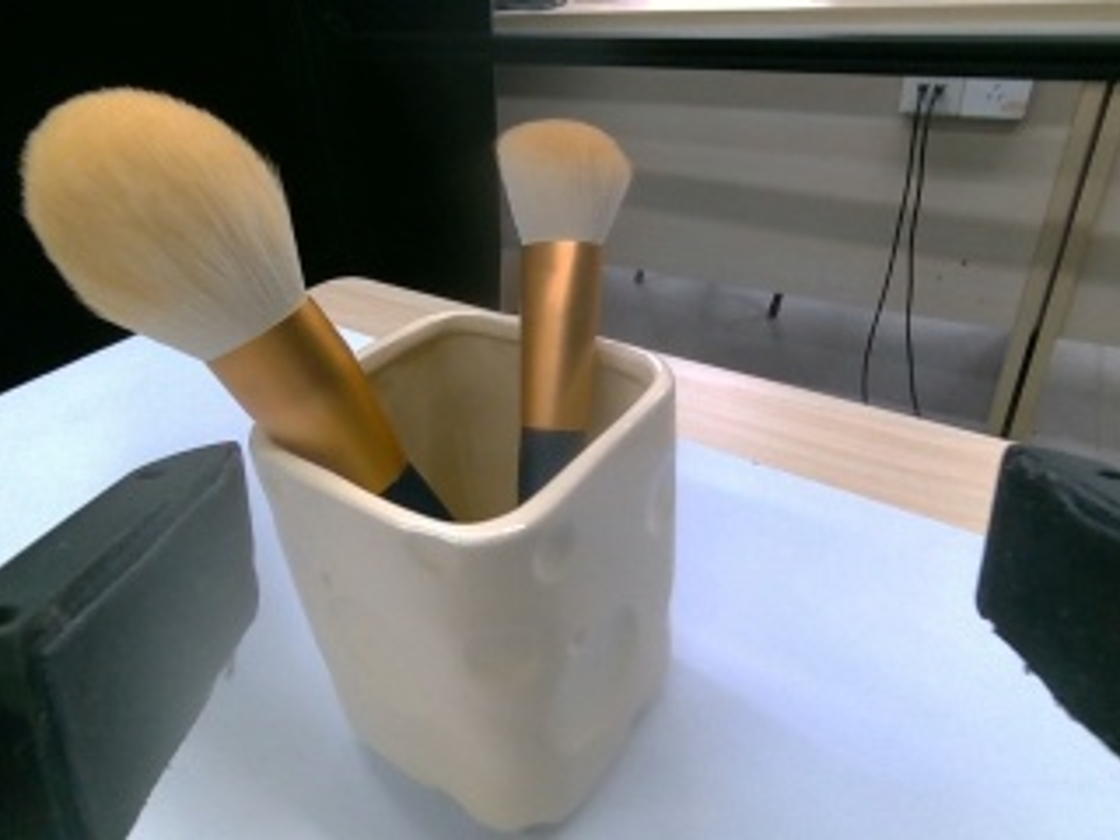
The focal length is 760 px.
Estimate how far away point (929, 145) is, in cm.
119.0
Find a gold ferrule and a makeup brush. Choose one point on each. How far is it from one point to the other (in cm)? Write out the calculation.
Gold ferrule: pixel (295, 379), depth ≈ 15.9 cm
Makeup brush: pixel (155, 201), depth ≈ 13.7 cm
Gap in the image plane ≈ 3.6 cm
Depth gap = 15.9 − 13.7 = 2.2 cm
Straight-line distance = √(gap in the image plane² + depth gap²) = √(3.6² + 2.2²) = 4.2 cm
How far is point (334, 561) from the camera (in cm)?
16.6
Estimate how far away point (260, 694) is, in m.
0.25
